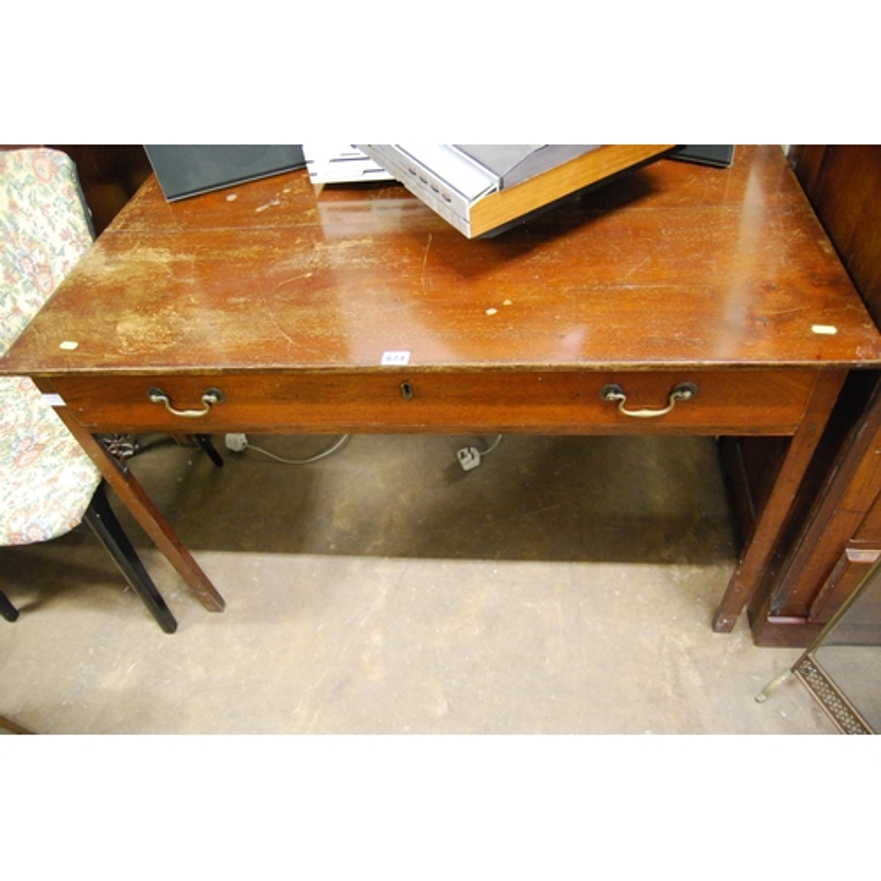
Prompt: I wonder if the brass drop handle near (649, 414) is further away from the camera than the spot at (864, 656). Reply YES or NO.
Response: NO

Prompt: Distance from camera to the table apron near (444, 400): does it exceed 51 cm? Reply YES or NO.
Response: YES

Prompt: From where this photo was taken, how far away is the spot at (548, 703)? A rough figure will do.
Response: roughly 129 cm

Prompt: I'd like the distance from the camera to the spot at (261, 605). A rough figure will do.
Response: roughly 146 cm

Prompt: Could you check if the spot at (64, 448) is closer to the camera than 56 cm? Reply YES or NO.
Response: NO

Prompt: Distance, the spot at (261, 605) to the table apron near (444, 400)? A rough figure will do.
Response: roughly 63 cm

